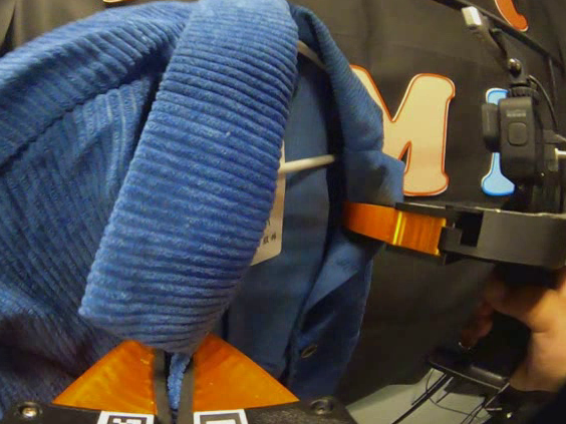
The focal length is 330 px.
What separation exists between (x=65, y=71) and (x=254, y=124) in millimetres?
60

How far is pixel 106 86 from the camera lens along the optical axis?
0.081 m

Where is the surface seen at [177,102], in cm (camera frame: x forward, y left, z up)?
(7.9, 2.8, 3.4)

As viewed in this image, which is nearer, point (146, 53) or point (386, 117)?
point (146, 53)

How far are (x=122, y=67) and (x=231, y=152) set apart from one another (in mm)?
48

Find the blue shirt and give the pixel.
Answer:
[93, 177]

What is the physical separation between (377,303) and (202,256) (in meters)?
0.723

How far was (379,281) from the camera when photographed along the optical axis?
70.3 centimetres

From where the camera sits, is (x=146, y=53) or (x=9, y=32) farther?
(x=9, y=32)

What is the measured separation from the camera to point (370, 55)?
557 mm

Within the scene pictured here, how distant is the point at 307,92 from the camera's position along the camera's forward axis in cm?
21.3

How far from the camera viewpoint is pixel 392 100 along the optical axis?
580 millimetres

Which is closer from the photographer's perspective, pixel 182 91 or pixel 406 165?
pixel 182 91

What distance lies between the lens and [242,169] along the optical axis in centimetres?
8.8

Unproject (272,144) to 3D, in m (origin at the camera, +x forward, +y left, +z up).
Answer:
(0.094, 0.003, 0.022)

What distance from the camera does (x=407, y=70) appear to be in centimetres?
56.7

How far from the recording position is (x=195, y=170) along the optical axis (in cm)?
8.2

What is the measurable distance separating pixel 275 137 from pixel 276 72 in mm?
23
